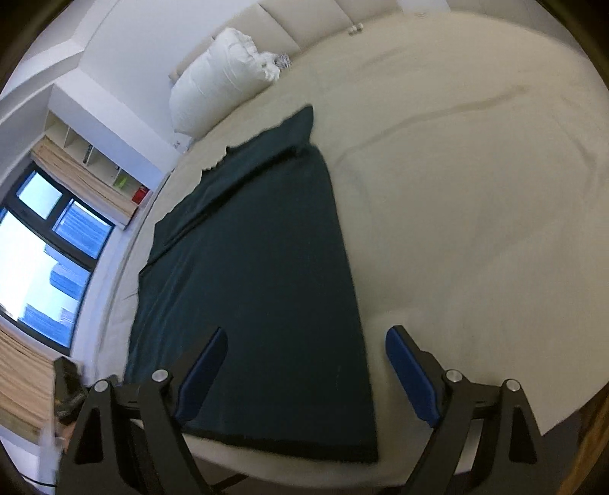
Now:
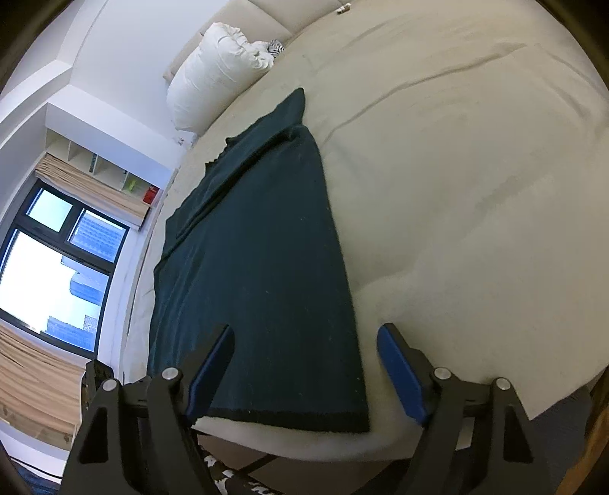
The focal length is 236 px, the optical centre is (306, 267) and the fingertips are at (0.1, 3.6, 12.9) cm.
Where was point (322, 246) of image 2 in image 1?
[330, 272]
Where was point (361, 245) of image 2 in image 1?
[371, 273]
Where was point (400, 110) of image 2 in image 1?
[415, 141]
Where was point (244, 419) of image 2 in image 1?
[236, 444]
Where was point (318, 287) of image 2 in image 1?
[324, 314]
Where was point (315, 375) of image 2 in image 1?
[320, 405]
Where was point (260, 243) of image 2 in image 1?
[260, 263]
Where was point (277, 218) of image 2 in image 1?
[280, 238]
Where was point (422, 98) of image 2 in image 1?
[437, 132]
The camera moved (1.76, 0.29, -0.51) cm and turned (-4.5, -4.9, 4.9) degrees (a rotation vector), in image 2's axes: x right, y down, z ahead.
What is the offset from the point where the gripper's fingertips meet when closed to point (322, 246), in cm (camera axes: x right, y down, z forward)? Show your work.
Same point in image 1: (330, 272)
Lens distortion: small
Without the rotation = (330, 272) rotated by (4.5, 4.9, -4.9) degrees = (350, 250)
Shift in x = 350 - 322 = 28 px
Pixels from centre = 350 - 306 = 44 px
Depth = (focal length × move right - pixels from centre × move ahead) / shift = (236 × 1.76 - 44 × (-0.51)) / 28 = (415.36 - (-22.44)) / 28 = 437.8 / 28 = 15.6 cm
Right of the camera = (x - centre x) × depth / focal length = (322 - 306) × 15.6 / 236 = 1.1 cm
Down from the camera = (y - centre y) × depth / focal length = (246 - 267) × 15.6 / 236 = -1.4 cm
Offset = (right, down, depth) - fingertips = (1.1, -1.4, 15.6) - (0.1, 3.6, 12.9) = (1.0, -5.0, 2.7) cm
Would closing now pinch that exact spot? no
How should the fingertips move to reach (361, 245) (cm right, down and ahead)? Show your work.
Same point in image 1: (371, 273)
Lens distortion: small
Without the rotation = (371, 273) rotated by (4.5, 4.9, -4.9) degrees = (393, 248)
Shift in x = 393 - 361 = 32 px
Pixels from centre = 393 - 306 = 87 px
Depth = (focal length × move right - pixels from centre × move ahead) / shift = (236 × 1.76 - 87 × (-0.51)) / 32 = (415.36 - (-44.37)) / 32 = 459.73 / 32 = 14.4 cm
Right of the camera = (x - centre x) × depth / focal length = (361 - 306) × 14.4 / 236 = 3.4 cm
Down from the camera = (y - centre y) × depth / focal length = (245 - 267) × 14.4 / 236 = -1.3 cm
Offset = (right, down, depth) - fingertips = (3.4, -1.3, 14.4) - (0.1, 3.6, 12.9) = (3.3, -4.9, 1.5) cm
Would closing now pinch that exact spot? no
